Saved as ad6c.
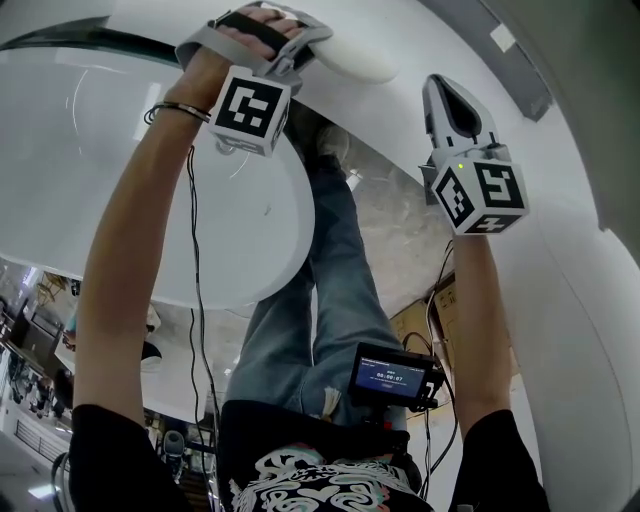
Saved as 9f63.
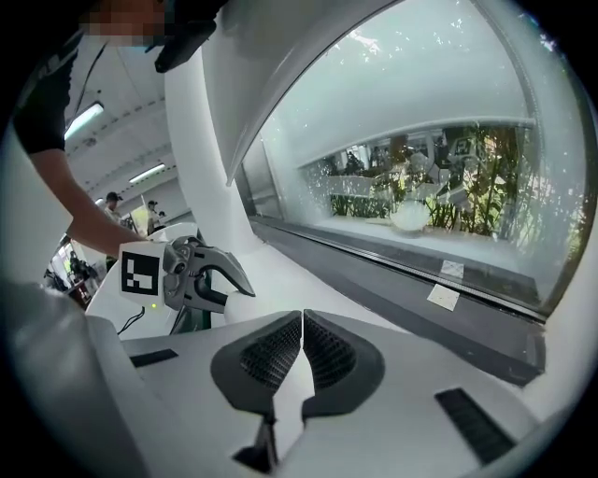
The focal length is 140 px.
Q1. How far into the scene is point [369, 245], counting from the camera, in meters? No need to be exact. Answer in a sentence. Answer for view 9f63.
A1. It's roughly 0.32 m from the lens.

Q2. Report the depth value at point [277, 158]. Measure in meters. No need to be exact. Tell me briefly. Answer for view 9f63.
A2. 0.79 m from the camera.

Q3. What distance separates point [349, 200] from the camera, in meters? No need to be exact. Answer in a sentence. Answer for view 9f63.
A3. I'd estimate 0.70 m.

